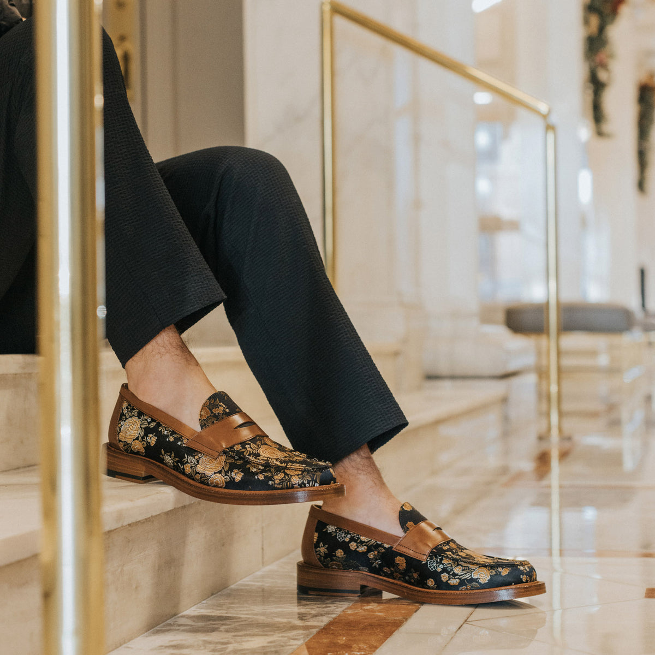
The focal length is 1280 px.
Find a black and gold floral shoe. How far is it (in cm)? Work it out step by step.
Pixel: (405, 564)
Opposite edges: (303, 548), (545, 585)
Size in pixels = √((545 - 303)² + (585 - 548)²) = 245 px
Actual size ≈ 28.8 cm
Depth = focal length · actual size / size in pixels = 1280 · 28.8 / 245 = 150.5 cm
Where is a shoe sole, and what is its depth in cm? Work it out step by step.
Pixel: (402, 589)
Opposite edges: (297, 579), (545, 591)
Size in pixels = √((545 - 297)² + (591 - 579)²) = 248 px
Actual size ≈ 29.6 cm
Depth = focal length · actual size / size in pixels = 1280 · 29.6 / 248 = 152.8 cm
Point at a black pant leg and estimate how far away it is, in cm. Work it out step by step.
Pixel: (283, 302)
Opposite edges: (204, 150), (359, 446)
Size in pixels = √((359 - 204)² + (446 - 150)²) = 334 px
Actual size ≈ 39.9 cm
Depth = focal length · actual size / size in pixels = 1280 · 39.9 / 334 = 152.9 cm
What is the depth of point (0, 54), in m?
1.49
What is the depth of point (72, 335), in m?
1.00
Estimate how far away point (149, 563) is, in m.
1.43
